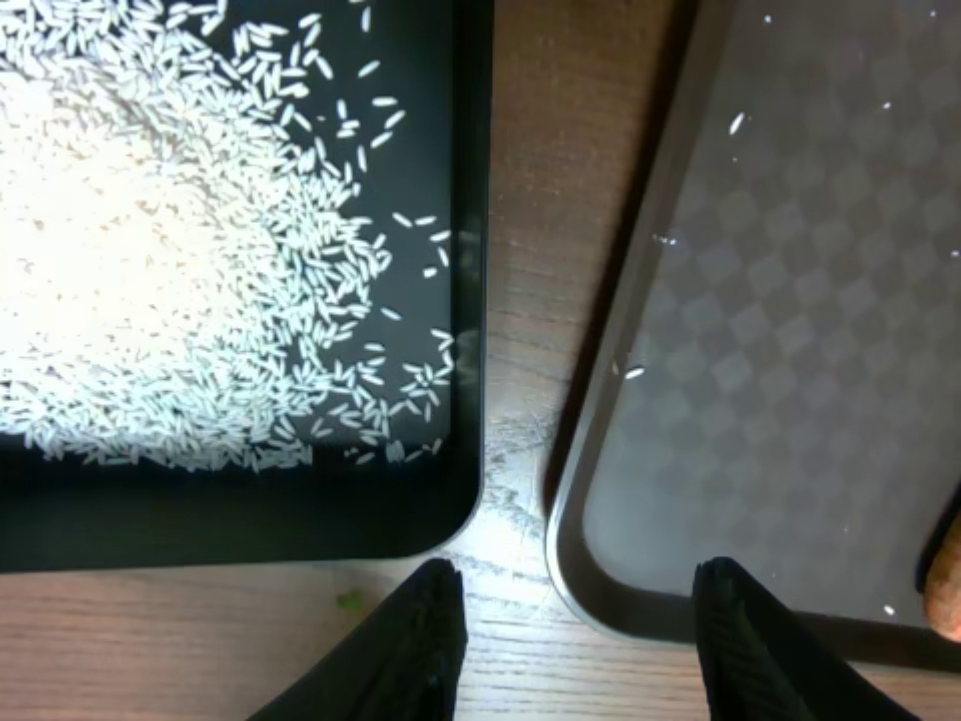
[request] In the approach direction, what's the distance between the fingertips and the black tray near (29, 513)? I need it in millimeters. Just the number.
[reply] 82
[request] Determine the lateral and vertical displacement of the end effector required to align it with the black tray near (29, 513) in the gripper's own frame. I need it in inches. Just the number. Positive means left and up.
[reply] 6.4, -2.1
